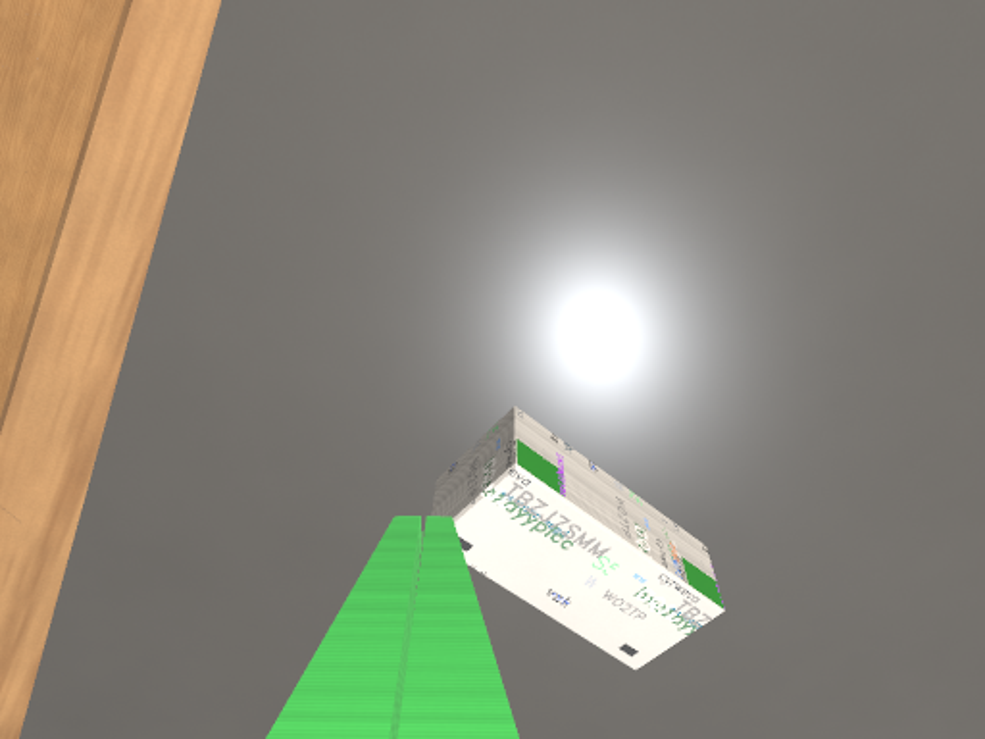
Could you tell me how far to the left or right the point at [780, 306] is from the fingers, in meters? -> 0.078 m right
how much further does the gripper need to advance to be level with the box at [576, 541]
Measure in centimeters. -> 6.4 cm
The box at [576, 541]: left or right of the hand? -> Right
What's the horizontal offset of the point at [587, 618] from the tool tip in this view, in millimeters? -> 34 mm right
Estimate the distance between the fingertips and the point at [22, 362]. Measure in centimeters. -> 14.8 cm
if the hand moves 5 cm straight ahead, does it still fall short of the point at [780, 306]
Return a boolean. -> True
